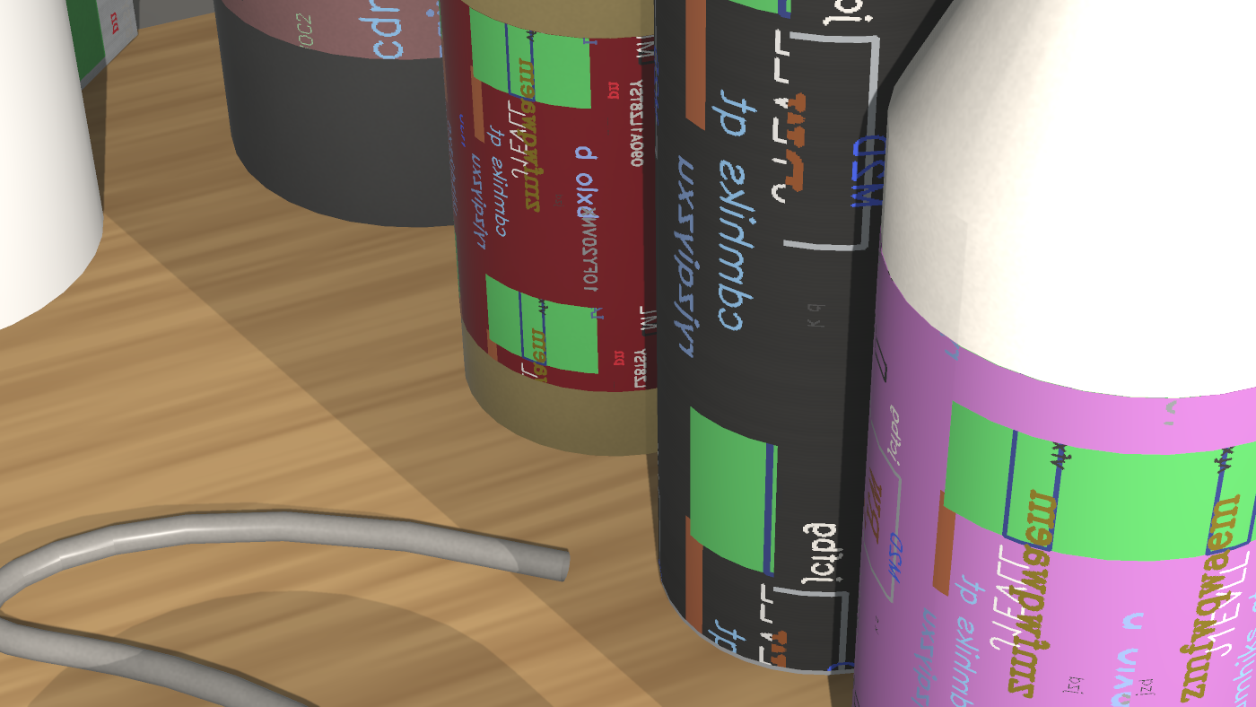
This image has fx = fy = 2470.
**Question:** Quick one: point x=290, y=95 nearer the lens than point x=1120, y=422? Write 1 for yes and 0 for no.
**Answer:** 0

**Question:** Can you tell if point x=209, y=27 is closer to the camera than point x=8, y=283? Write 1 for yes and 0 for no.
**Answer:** 0

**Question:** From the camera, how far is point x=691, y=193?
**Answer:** About 0.354 m

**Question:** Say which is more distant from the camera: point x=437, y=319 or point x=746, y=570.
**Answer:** Point x=437, y=319

